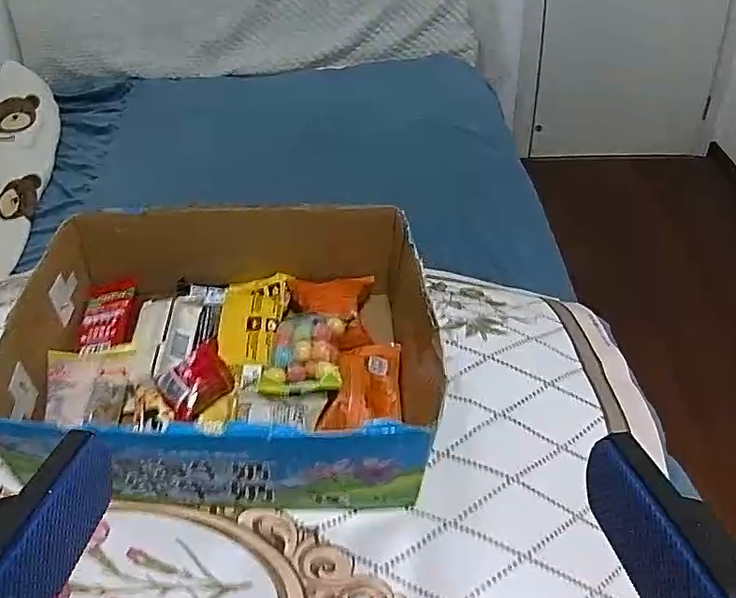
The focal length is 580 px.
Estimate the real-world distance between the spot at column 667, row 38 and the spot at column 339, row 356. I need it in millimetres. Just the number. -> 1884
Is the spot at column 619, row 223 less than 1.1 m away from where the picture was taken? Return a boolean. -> false
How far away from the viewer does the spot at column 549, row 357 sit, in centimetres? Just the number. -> 54
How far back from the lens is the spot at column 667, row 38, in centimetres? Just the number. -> 170
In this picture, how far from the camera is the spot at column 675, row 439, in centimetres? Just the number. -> 123
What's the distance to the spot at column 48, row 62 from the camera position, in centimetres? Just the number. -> 157
